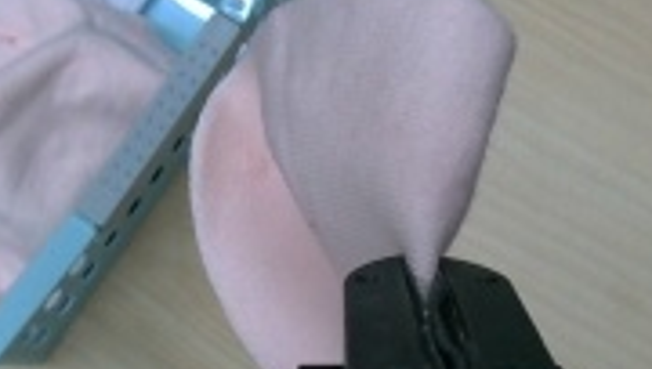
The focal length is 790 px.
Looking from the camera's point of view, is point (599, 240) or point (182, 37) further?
point (182, 37)

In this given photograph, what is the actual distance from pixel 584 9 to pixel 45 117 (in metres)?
0.23

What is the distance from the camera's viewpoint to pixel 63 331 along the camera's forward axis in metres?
0.31

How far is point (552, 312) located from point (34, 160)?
0.21 metres

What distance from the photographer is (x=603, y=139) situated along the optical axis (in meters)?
0.34

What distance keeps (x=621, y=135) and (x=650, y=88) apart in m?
0.03

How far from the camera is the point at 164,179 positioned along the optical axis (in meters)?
0.32

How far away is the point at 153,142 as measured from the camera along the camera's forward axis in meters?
0.25

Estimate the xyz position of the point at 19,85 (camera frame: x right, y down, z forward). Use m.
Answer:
(-0.105, -0.033, 0.277)

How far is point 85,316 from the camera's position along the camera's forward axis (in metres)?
0.32

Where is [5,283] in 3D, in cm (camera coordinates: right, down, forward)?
(-12.1, 3.8, 29.8)

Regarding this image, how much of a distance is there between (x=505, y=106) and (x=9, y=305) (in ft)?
0.71

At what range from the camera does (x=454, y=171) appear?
0.12 meters

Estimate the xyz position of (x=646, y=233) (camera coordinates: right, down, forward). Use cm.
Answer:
(13.6, 2.1, 32.8)

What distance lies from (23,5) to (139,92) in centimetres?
6.5

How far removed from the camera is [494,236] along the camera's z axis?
32.7 centimetres

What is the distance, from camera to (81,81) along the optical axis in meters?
0.29

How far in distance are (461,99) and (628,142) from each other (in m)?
0.25

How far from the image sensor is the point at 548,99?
34.5cm
